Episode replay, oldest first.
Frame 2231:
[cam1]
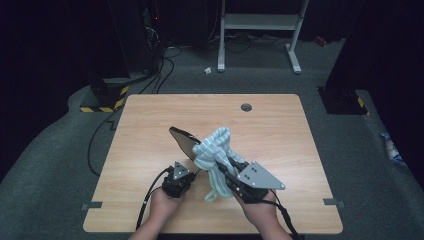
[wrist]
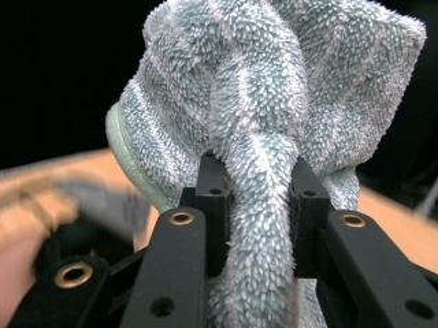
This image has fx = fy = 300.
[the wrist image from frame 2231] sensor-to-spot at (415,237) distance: 44.9 cm
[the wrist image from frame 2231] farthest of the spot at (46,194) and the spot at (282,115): The spot at (46,194)
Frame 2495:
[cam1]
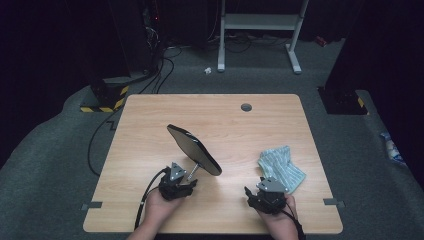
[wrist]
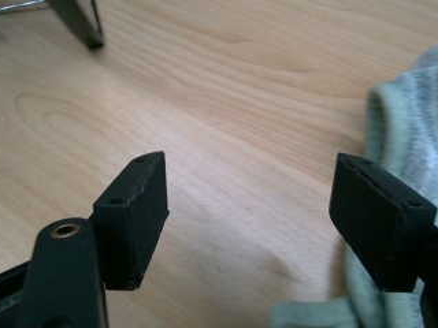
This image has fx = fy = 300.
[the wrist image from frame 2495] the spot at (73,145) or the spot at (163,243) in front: The spot at (163,243)
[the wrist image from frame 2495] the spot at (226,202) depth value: 13.8 cm
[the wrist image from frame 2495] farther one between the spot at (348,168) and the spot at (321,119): The spot at (321,119)
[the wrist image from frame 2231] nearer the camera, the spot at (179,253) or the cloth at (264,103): The spot at (179,253)
